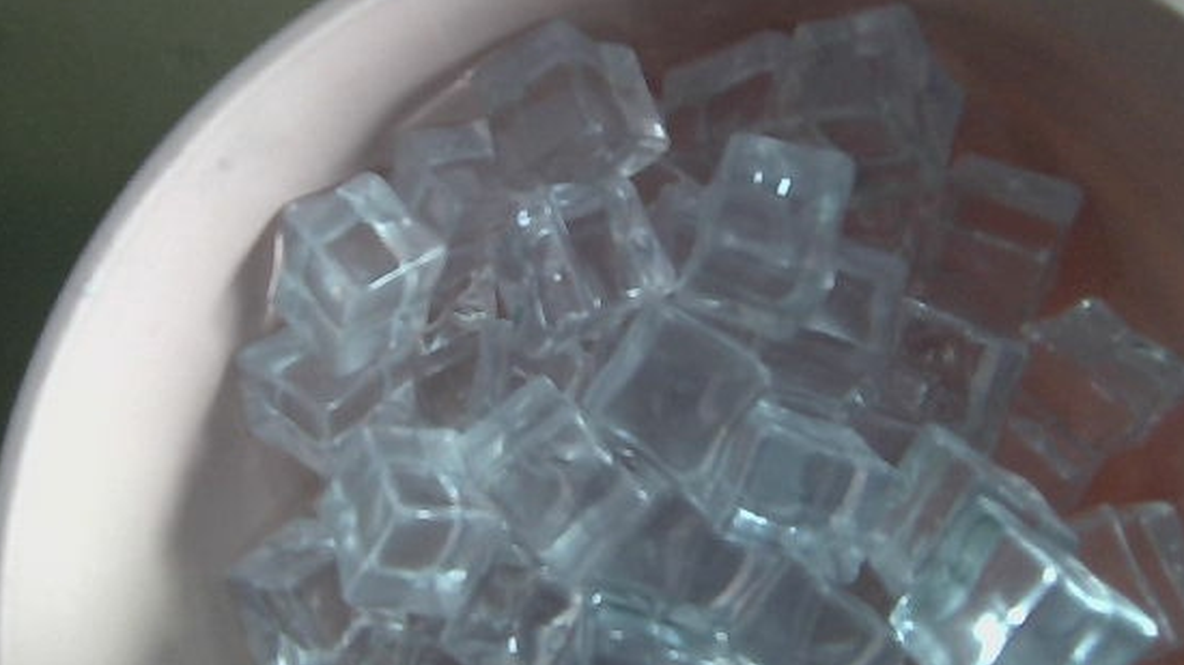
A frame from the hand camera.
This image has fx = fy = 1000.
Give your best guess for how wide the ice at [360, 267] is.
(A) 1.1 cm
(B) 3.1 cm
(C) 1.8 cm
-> (B) 3.1 cm
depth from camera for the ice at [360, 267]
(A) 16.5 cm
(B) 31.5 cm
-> (A) 16.5 cm
